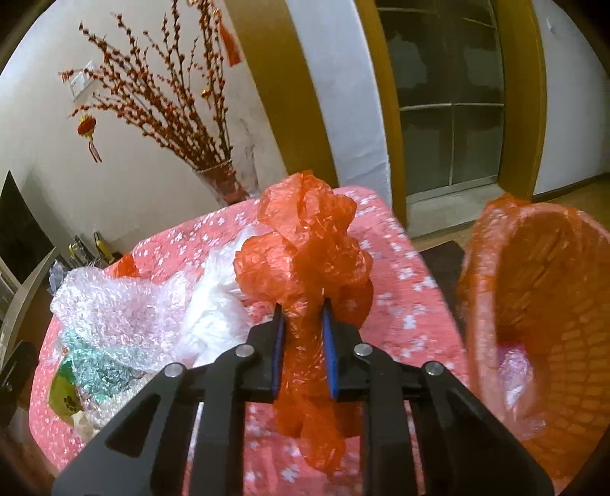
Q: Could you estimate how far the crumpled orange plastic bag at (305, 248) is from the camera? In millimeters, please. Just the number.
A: 112
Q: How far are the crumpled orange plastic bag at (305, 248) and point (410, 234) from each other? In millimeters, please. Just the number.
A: 1120
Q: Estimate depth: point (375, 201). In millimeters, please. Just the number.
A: 240
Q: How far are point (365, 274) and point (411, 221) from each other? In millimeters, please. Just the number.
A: 1167
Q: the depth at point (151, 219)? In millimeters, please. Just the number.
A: 849
